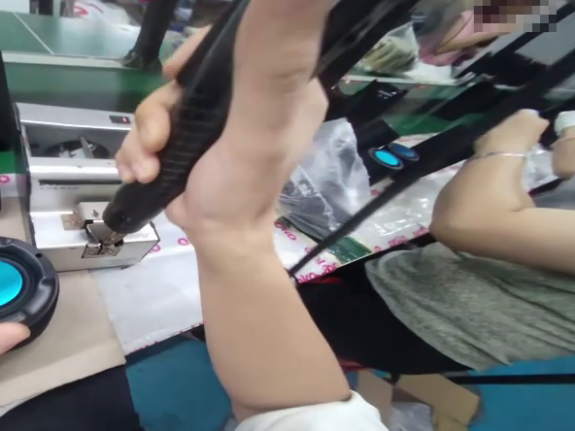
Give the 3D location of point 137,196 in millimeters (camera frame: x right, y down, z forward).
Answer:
(-85, -19, 178)

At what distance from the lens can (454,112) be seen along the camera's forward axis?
1647 mm

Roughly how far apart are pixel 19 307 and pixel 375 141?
0.679 meters

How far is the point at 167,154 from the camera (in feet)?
0.490

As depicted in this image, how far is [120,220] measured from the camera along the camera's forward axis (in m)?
0.188

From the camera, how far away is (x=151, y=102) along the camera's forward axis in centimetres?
13.7

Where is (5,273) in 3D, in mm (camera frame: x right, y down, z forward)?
(-149, 41, 124)

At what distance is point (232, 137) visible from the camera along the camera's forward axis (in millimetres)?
121

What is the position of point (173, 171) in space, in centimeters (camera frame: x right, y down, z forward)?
(-5.3, -3.2, 15.4)

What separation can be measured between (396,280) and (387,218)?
207 mm

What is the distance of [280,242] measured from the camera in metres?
0.541

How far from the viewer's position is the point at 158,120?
0.133 meters

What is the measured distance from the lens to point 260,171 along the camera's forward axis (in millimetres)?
132

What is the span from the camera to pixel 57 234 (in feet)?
0.741
